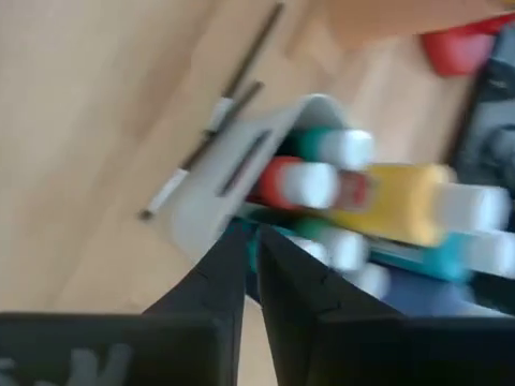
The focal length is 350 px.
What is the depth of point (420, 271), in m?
0.238
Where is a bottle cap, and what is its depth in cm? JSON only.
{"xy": [498, 250], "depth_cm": 20.5}
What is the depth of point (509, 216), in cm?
208.8
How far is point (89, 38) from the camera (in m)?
0.221
